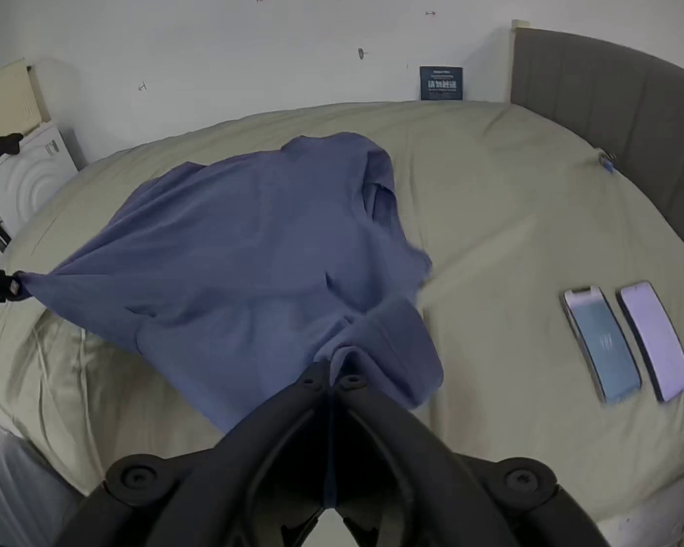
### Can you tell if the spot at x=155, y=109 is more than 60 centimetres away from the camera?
yes

